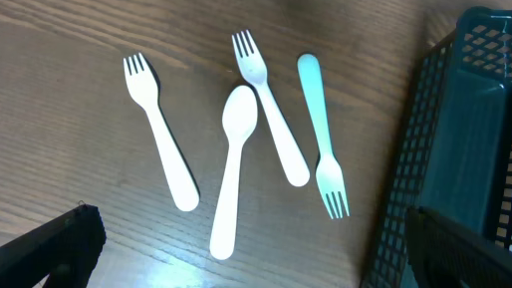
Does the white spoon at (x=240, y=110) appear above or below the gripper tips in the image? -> above
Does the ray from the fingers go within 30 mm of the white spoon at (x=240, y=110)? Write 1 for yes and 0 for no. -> 0
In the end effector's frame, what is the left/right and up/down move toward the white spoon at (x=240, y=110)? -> left: 8 mm, down: 66 mm
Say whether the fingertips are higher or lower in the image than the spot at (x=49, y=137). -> lower
